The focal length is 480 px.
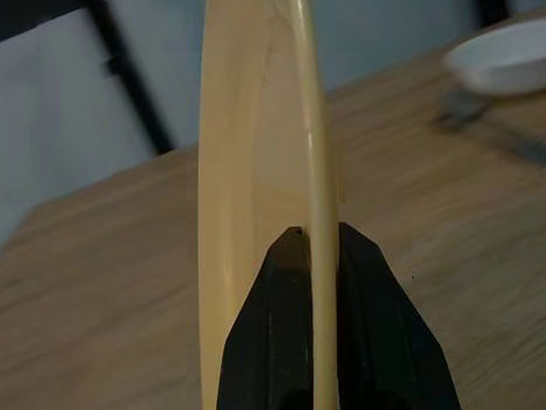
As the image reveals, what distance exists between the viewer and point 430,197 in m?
0.400

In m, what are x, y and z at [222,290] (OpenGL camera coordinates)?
(-0.022, -0.038, -0.214)

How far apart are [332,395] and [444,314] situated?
23.1 cm

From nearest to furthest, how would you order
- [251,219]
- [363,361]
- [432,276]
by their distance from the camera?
1. [363,361]
2. [251,219]
3. [432,276]

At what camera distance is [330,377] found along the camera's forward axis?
6.9cm

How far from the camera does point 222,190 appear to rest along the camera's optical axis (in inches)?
8.48

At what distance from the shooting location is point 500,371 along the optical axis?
0.763 ft

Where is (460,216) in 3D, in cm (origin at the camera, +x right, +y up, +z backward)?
(14.2, -0.8, -36.2)

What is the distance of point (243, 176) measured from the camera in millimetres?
195

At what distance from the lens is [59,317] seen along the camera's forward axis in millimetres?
441

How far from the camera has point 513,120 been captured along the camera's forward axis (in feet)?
1.489

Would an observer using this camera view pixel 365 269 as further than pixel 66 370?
No

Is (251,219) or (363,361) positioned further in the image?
(251,219)

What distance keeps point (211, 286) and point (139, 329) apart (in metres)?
0.182

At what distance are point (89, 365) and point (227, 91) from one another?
0.254 meters

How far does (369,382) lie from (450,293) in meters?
0.248

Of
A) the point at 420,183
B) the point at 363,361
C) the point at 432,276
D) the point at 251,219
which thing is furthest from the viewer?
the point at 420,183

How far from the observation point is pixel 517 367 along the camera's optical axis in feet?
0.759

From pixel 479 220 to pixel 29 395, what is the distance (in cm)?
35.0

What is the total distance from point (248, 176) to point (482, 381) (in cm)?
15.0

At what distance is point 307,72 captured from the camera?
2.83 inches

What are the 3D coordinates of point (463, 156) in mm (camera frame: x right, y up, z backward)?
(176, 45, -441)
